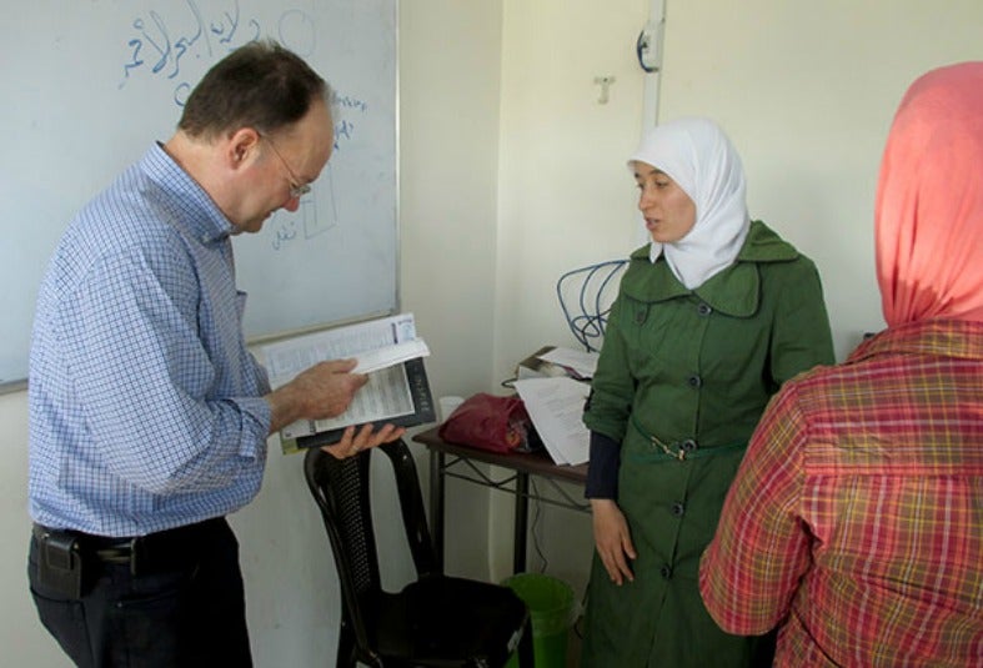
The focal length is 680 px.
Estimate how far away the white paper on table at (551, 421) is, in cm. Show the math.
Opposite edges: (558, 376), (558, 465)
True span ≈ 24.5 cm
Span in pixels = 465 − 376 = 89 px
Depth = focal length × true span / span in pixels = 680 × 24.5 / 89 = 187.2 cm
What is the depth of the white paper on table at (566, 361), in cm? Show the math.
Opposite edges: (539, 356), (597, 367)
True span ≈ 18.6 cm
Span in pixels = √((597 − 539)² + (367 − 356)²) = 59 px
Depth = focal length × true span / span in pixels = 680 × 18.6 / 59 = 214.4 cm
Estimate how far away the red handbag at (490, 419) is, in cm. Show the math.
Opposite edges: (439, 426), (530, 432)
True span ≈ 25.0 cm
Span in pixels = √((530 − 439)² + (432 − 426)²) = 91 px
Depth = focal length × true span / span in pixels = 680 × 25.0 / 91 = 186.8 cm
